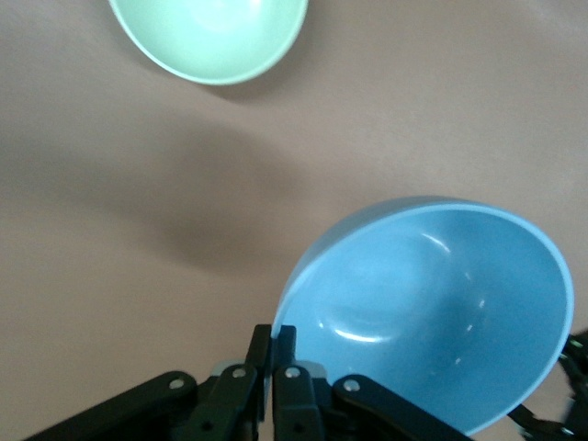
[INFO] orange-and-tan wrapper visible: No
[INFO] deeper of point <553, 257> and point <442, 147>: Point <442, 147>
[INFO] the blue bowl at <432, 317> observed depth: 20.0 cm
